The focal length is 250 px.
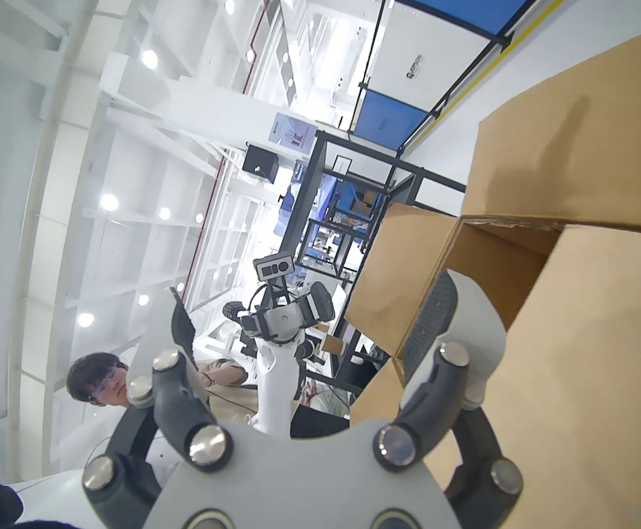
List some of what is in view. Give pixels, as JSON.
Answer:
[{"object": "box wall", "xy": [590, 141]}]

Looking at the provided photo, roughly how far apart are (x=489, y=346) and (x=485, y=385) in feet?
0.04

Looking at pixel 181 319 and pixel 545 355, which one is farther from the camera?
pixel 545 355

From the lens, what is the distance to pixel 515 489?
0.06 metres

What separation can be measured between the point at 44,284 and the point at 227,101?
3212 mm

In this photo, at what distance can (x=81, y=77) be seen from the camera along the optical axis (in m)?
2.47

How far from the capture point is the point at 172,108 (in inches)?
128.93

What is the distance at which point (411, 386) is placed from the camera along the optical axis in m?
0.08

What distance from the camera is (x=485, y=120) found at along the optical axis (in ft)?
0.96

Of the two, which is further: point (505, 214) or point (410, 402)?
point (505, 214)

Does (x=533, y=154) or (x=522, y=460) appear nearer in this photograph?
(x=522, y=460)

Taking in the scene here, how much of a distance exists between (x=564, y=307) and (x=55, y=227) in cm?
418.6

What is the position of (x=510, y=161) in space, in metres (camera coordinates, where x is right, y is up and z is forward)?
(0.187, 0.100, 0.240)

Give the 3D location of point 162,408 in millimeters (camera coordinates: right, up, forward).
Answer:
(-41, -38, 64)

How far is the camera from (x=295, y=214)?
840 mm

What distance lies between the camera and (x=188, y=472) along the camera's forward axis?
5.1cm

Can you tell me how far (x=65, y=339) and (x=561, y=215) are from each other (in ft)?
16.05

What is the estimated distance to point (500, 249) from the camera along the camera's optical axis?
344 mm
